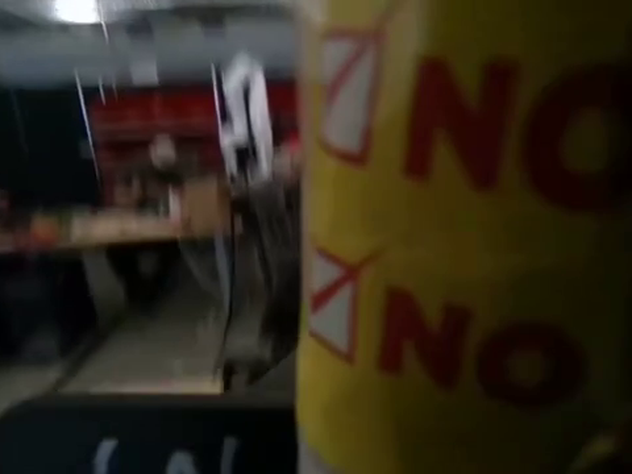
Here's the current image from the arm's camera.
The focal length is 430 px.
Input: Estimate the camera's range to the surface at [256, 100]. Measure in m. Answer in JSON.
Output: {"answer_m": 2.40}
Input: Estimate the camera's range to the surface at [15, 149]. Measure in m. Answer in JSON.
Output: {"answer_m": 3.74}
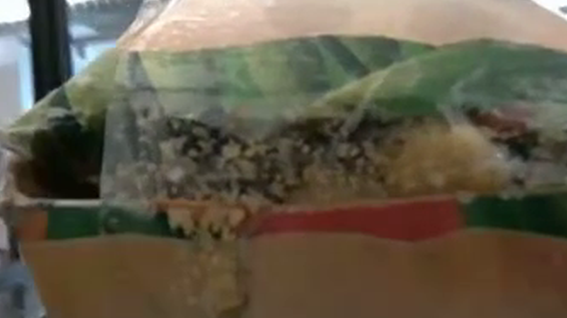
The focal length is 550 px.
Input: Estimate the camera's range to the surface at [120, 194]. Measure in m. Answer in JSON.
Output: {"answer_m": 0.06}
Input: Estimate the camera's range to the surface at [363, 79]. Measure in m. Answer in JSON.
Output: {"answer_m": 0.06}
